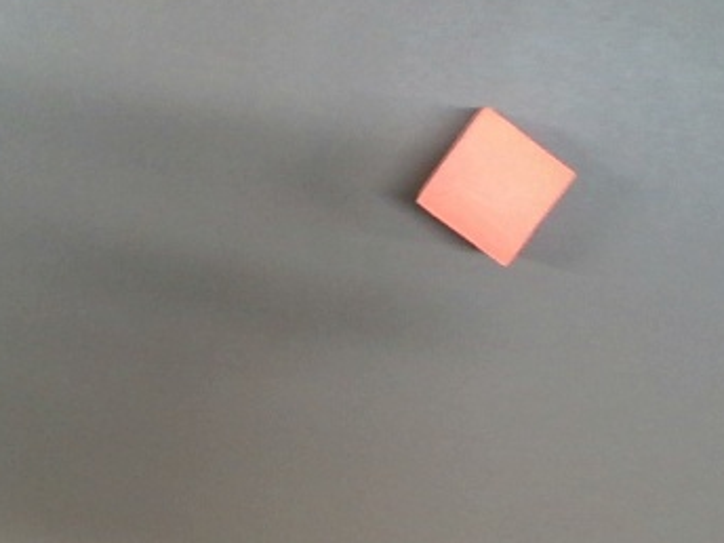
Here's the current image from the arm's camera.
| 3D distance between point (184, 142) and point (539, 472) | 307 millimeters |
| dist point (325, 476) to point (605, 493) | 183 millimeters |
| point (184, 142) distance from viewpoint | 505 millimeters |
